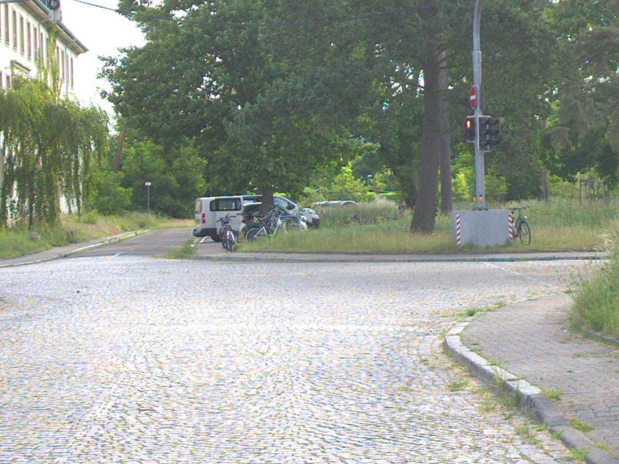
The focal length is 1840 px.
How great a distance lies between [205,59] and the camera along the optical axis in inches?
2563

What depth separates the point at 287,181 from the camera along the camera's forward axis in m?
66.6

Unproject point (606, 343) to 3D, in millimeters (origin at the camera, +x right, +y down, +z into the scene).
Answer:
(2831, 1056, 17523)

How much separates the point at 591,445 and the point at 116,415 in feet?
12.0

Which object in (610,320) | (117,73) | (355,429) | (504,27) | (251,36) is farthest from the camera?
(117,73)

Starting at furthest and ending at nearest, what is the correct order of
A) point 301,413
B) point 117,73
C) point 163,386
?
point 117,73
point 163,386
point 301,413

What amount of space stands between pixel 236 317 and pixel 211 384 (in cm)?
857

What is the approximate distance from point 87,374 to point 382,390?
3.03 meters

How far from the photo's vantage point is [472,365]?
16854 mm

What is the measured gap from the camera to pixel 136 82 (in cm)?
6609

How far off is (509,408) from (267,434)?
7.13ft

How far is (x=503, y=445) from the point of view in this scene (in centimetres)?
1180

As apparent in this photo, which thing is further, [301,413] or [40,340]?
[40,340]

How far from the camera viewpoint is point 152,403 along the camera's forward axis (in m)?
14.1

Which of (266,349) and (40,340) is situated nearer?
(266,349)

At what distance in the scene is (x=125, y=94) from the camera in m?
67.2

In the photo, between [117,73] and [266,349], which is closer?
[266,349]

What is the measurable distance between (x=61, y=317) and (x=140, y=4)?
43.5 m

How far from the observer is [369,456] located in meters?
11.0

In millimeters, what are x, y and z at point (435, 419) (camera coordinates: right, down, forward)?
(883, 1306, 12896)

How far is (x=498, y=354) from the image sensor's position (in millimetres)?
17142

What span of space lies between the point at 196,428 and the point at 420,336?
8834 millimetres

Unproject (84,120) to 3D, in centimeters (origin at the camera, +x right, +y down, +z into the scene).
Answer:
(-943, -466, 7717)
